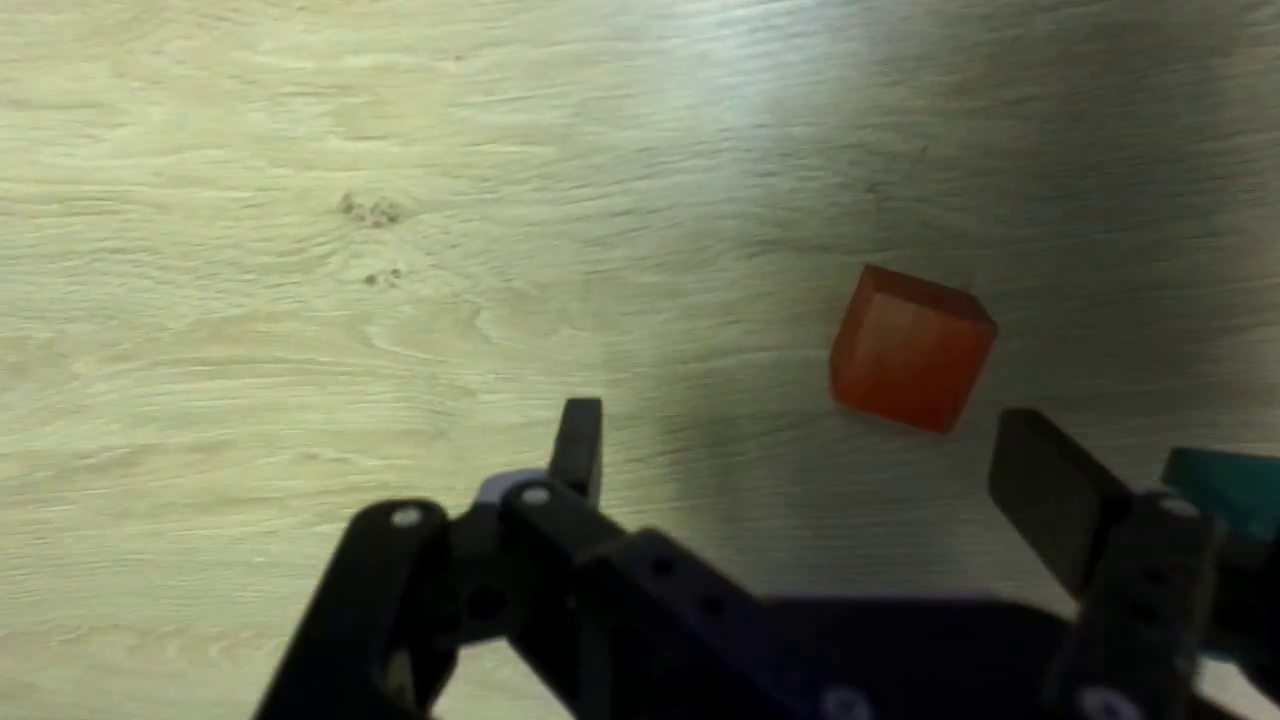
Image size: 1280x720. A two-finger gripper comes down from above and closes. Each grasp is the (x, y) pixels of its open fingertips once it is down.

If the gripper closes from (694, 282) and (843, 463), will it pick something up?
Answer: No

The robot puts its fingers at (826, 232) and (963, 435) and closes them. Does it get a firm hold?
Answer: Yes

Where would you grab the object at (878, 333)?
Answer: [[806, 298], [995, 374]]

